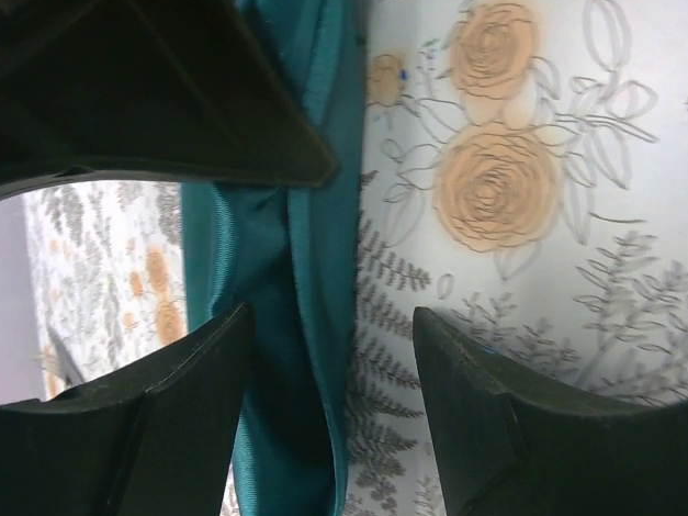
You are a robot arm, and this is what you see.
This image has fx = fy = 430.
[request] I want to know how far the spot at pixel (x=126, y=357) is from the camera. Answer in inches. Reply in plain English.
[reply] The spot at pixel (x=126, y=357) lies at roughly 13.6 inches from the camera.
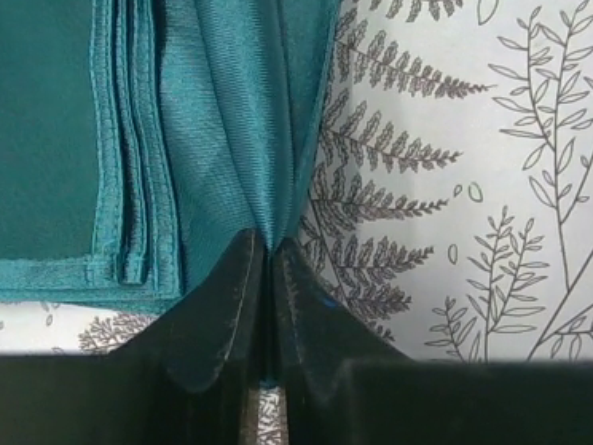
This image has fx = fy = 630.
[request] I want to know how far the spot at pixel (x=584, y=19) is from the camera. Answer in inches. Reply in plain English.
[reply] The spot at pixel (x=584, y=19) lies at roughly 5.7 inches from the camera.
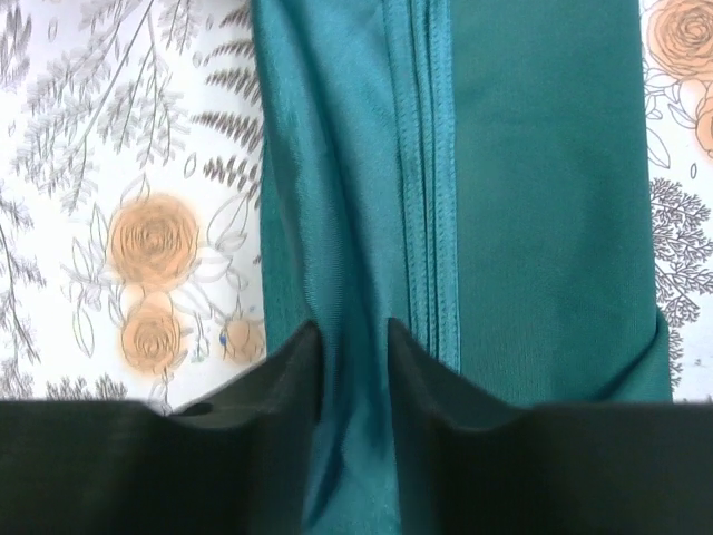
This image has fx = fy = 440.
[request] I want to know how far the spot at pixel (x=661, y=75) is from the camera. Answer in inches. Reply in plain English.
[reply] The spot at pixel (x=661, y=75) lies at roughly 6.8 inches from the camera.
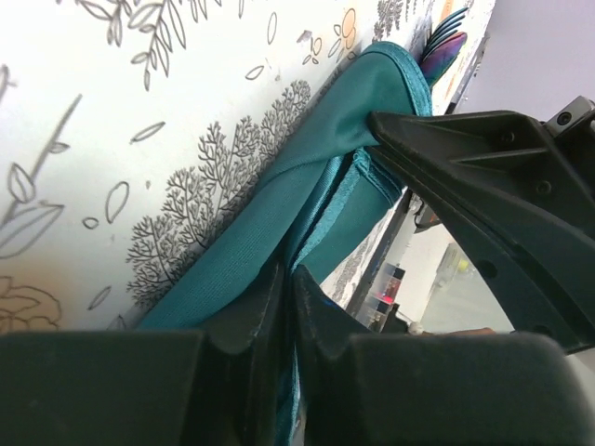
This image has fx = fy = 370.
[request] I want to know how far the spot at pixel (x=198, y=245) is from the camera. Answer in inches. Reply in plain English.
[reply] The spot at pixel (x=198, y=245) lies at roughly 4.1 inches from the camera.
